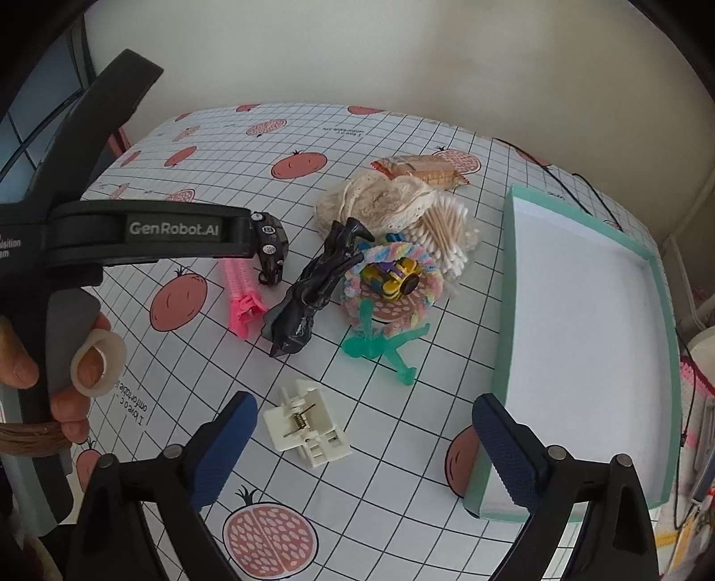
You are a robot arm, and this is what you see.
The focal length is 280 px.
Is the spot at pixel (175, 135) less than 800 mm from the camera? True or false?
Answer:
true
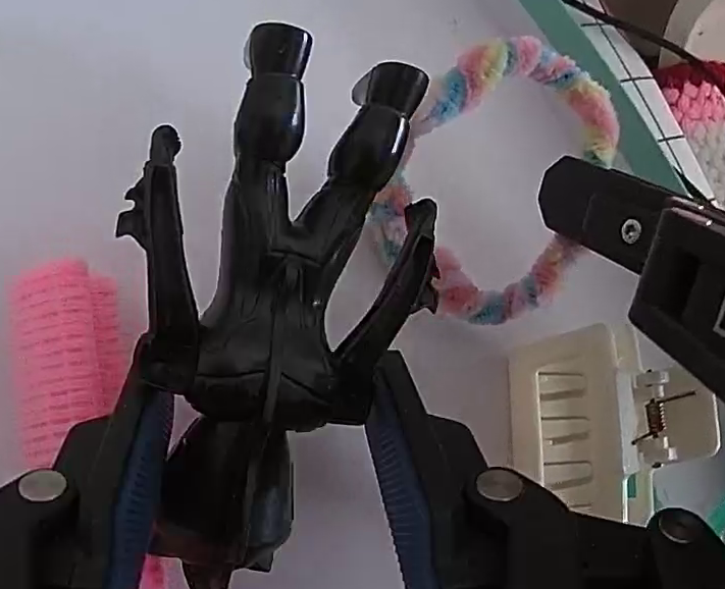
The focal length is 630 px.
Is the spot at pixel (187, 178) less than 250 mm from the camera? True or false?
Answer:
true
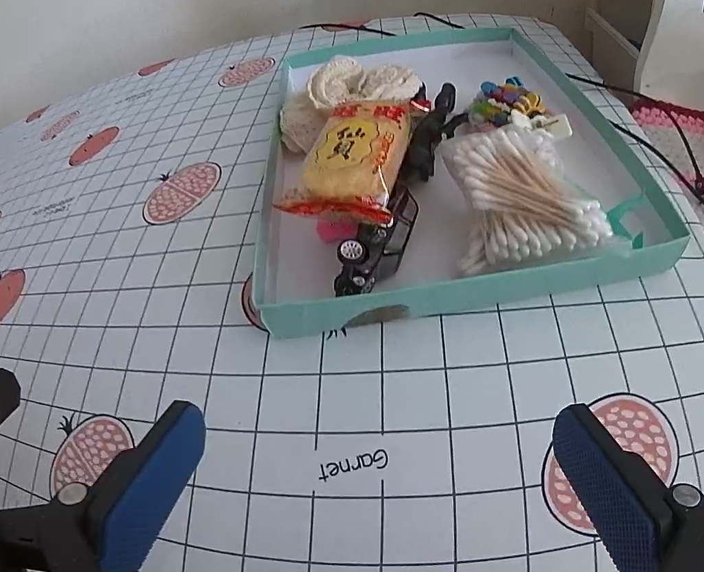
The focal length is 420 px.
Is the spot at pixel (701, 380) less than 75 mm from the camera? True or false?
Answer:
false
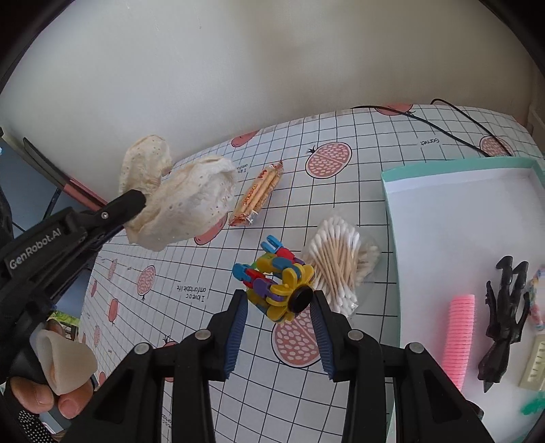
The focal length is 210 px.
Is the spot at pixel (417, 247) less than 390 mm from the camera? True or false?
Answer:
true
